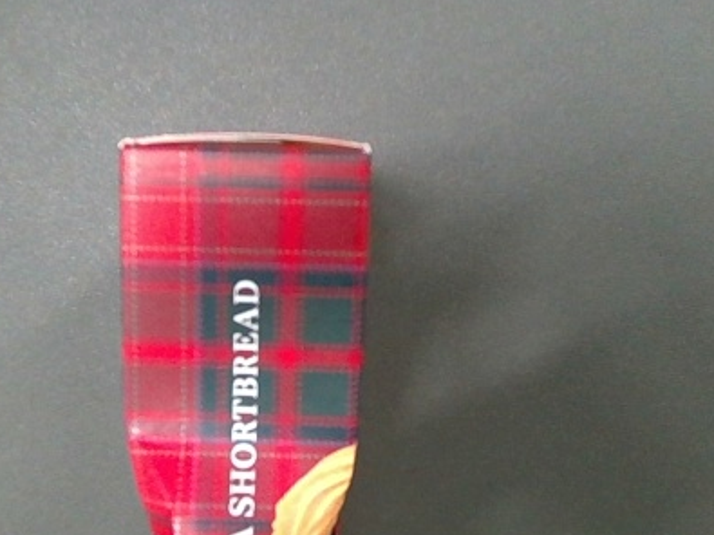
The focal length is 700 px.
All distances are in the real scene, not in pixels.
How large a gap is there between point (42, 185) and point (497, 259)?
13.9 cm

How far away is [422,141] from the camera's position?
0.21m

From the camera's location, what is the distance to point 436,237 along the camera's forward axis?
214 mm

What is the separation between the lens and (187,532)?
0.11m

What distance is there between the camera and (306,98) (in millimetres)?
208

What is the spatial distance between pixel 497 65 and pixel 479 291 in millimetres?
66

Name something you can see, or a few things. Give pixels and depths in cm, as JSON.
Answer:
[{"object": "box", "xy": [246, 319], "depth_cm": 11.2}]

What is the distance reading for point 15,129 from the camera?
0.20 m

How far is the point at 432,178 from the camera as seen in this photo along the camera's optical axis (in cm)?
21.3

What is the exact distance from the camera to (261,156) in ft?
0.36

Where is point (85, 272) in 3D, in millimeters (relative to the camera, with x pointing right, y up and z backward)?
(-83, -1, -209)

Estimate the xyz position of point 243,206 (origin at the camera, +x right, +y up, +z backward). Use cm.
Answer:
(-1.8, 0.9, -11.0)

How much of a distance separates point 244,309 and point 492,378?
0.13m

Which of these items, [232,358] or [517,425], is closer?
[232,358]

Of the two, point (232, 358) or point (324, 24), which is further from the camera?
point (324, 24)

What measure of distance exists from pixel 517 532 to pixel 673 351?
7.4 centimetres

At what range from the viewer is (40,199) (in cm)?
20.6
